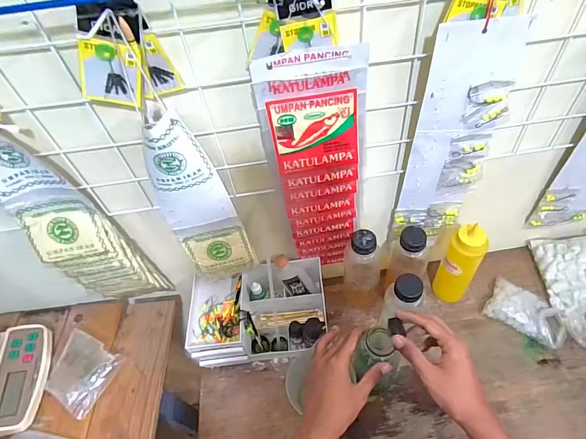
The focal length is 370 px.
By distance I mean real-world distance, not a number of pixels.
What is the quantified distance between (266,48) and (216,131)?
0.123 metres

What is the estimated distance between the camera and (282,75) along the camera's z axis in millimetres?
376

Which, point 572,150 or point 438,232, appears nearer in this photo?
point 572,150

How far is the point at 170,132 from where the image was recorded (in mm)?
405

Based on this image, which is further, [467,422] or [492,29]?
[467,422]

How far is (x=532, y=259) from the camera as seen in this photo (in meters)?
0.715

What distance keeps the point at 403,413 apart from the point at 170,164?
1.695 ft

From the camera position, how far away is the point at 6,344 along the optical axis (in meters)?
0.612

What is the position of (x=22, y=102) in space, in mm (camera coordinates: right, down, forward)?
(-272, -118, 395)

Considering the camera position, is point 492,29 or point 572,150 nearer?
point 492,29

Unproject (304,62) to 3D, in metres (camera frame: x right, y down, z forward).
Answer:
(0.012, -0.157, 0.369)

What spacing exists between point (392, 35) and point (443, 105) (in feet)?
0.328

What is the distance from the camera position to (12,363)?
597mm

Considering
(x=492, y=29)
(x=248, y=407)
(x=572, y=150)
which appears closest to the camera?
(x=492, y=29)

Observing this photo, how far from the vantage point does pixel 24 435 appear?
0.558 metres

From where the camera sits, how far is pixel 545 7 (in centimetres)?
36.4

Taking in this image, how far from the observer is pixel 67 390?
57.9 cm

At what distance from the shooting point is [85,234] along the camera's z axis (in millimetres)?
504

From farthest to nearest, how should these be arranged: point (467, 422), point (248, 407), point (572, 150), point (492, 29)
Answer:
point (248, 407), point (572, 150), point (467, 422), point (492, 29)

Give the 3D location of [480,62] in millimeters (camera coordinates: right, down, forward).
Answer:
(196, -165, 376)

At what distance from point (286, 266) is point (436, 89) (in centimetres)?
38.3

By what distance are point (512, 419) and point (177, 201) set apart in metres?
0.604

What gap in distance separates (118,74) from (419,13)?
0.978 feet
